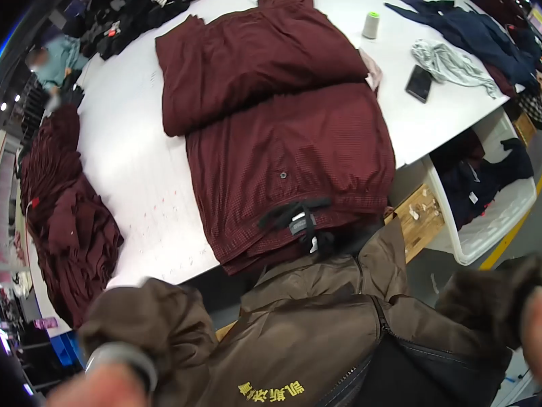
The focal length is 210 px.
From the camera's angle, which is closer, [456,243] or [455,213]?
[456,243]

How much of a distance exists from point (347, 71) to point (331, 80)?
0.05m

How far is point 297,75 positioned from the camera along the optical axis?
0.41 meters

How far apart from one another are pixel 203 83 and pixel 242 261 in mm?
424

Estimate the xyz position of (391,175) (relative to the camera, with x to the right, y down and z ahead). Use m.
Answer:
(0.242, -0.058, 0.366)

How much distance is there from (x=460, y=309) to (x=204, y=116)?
632 millimetres

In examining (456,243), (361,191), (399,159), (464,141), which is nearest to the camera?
(361,191)

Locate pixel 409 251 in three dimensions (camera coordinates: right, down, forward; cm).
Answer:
(46.3, 16.5, 57.5)

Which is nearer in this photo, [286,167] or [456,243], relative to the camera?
[286,167]

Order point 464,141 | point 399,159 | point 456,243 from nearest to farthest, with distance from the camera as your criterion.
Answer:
point 399,159, point 456,243, point 464,141

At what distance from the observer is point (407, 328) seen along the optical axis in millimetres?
182

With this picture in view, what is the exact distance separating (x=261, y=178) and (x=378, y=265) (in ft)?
1.15

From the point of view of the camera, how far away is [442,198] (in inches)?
21.74

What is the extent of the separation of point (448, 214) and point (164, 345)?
0.83m

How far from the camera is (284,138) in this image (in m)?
0.43

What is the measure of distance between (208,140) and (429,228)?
75.2 centimetres

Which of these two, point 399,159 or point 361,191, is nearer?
point 361,191

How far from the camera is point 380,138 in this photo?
1.290 feet

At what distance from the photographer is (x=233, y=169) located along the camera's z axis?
0.44 meters

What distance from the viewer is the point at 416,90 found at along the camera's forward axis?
1.429ft

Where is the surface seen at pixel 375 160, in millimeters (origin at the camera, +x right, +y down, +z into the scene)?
(212, -88, 381)

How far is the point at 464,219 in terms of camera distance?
32.76 inches

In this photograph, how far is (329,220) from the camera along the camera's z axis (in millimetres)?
396
